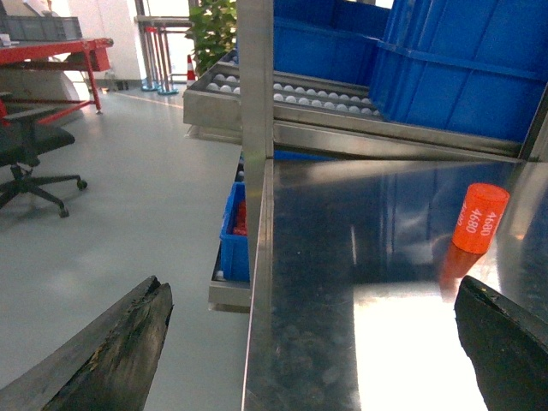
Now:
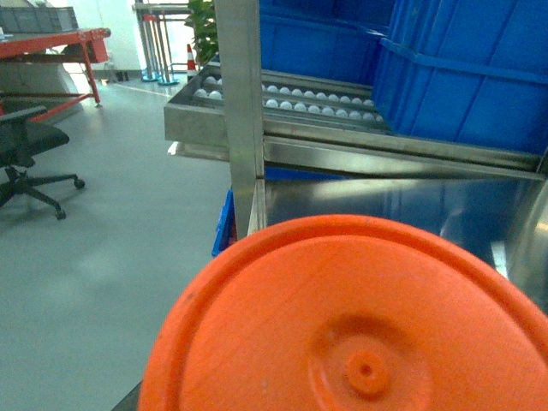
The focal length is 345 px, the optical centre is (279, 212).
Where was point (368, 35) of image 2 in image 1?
[366, 39]
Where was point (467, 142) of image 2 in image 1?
[457, 131]
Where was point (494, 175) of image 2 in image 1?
[481, 159]
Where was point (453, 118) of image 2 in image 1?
[443, 109]
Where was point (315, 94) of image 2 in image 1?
[317, 92]
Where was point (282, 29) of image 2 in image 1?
[286, 32]
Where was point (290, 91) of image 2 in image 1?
[294, 89]
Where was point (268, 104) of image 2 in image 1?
[274, 97]
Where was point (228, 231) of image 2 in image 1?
[233, 219]
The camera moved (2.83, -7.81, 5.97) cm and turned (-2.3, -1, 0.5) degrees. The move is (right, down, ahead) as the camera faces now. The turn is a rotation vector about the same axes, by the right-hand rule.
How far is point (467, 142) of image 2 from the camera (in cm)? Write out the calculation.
Match in image 1: (457, 131)
Lens distortion: small
With the camera's turn undone = (457, 131) rotated by (2.3, 1, -0.5) degrees = (466, 114)
Disparity in y = 114 - 142 = -28 px
Pixels from centre = 114 - 212 = -98 px
Depth = (focal length × move down - pixels from centre × move ahead) / disparity = (345 × (-7.81) - (-98) × 5.97) / (-28) = (-2694.45 - (-585.06)) / (-28) = -2109.39 / (-28) = 75.3 cm
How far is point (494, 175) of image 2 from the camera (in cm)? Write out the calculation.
Match in image 1: (481, 159)
Lens distortion: small
With the camera's turn undone = (481, 159) rotated by (2.3, 1, -0.5) degrees = (490, 142)
Disparity in y = 142 - 175 = -33 px
Pixels from centre = 142 - 212 = -70 px
Depth = (focal length × move down - pixels from centre × move ahead) / disparity = (345 × (-7.81) - (-70) × 5.97) / (-33) = (-2694.45 - (-417.9)) / (-33) = -2276.55 / (-33) = 69.0 cm
